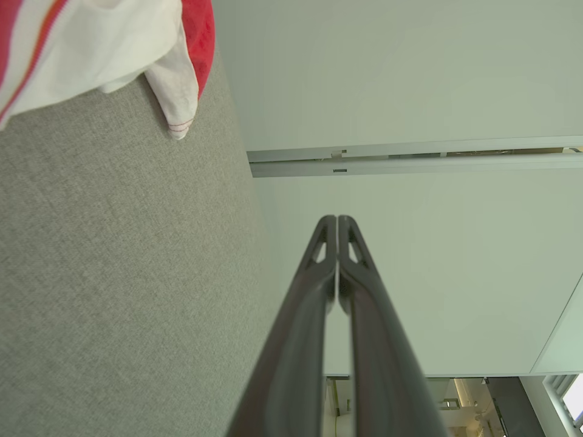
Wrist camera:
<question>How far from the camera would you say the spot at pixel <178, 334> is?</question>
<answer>Approx. 9.9in.</answer>
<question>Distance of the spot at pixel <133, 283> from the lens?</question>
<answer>Approx. 8.1in.</answer>
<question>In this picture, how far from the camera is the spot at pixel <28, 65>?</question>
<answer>Approx. 4.0in.</answer>
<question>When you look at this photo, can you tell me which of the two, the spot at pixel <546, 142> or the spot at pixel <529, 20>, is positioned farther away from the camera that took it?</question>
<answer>The spot at pixel <546, 142>.</answer>
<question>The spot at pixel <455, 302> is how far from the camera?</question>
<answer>Approx. 36.2in.</answer>
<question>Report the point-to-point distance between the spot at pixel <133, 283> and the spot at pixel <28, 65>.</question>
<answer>Approx. 5.5in.</answer>
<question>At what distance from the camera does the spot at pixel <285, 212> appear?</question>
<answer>Approx. 32.8in.</answer>
